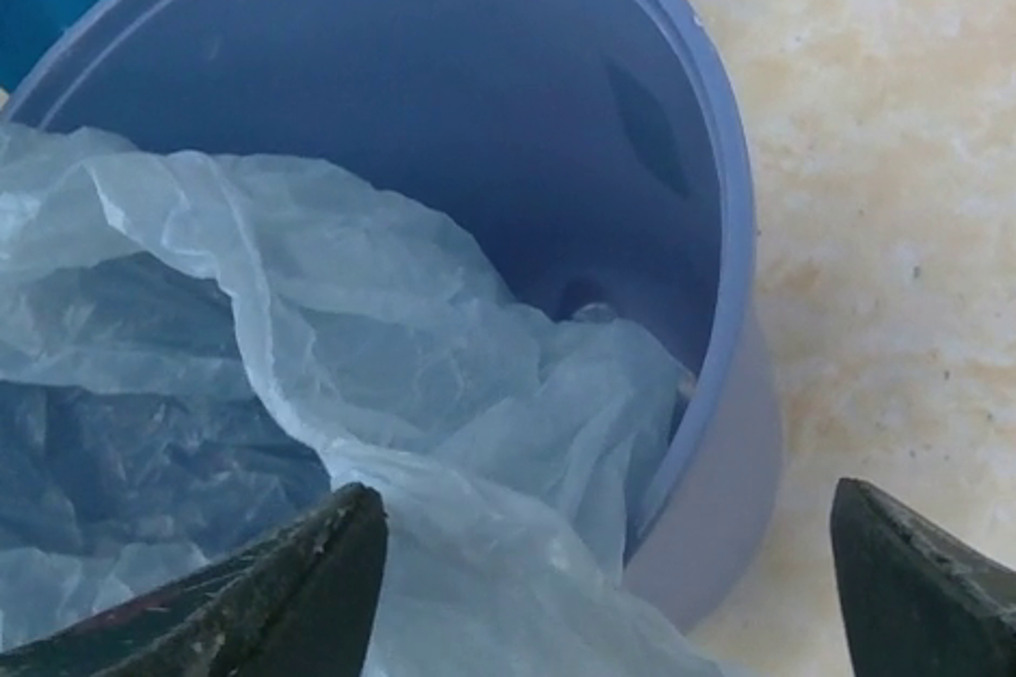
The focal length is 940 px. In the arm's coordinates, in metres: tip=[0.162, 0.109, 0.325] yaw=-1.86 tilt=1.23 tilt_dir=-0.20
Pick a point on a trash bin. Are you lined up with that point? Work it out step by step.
Trash bin: at (411, 24)
Where the gripper would land, going straight down: (790, 638)
Error right in the picture: about -0.095 m
Error up in the picture: about 0.186 m
Picture right, in the arm's axes = (cos(yaw), sin(yaw)) = (cos(-1.86), sin(-1.86)) = (-0.285, -0.958)
Picture up, in the arm's axes = (-sin(yaw), cos(yaw)) = (0.958, -0.285)
Move = error right * picture right + error up * picture up = -0.095 * (-0.285, -0.958) + 0.186 * (0.958, -0.285) = (0.205, 0.038) m
Goal = tip + move = (0.162, 0.109) + (0.205, 0.038) = (0.367, 0.147) m
Length of the move = sqrt(0.205^2 + 0.038^2) = 0.208 m
Lined up (within 0.02 m)? 0.208 >= 0.02, so no
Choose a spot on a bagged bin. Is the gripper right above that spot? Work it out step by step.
Bagged bin: at (156, 342)
Where the gripper would land, going straight down: (790, 638)
Error right in the picture: about -0.166 m
Error up in the picture: about 0.074 m
Picture right, in the arm's axes = (cos(yaw), sin(yaw)) = (cos(-1.86), sin(-1.86)) = (-0.285, -0.958)
Picture up, in the arm's axes = (-sin(yaw), cos(yaw)) = (0.958, -0.285)
Move = error right * picture right + error up * picture up = -0.166 * (-0.285, -0.958) + 0.074 * (0.958, -0.285) = (0.118, 0.138) m
Goal = tip + move = (0.162, 0.109) + (0.118, 0.138) = (0.280, 0.247) m
Length of the move = sqrt(0.118^2 + 0.138^2) = 0.182 m
Lined up (within 0.02 m)? 0.182 >= 0.02, so no
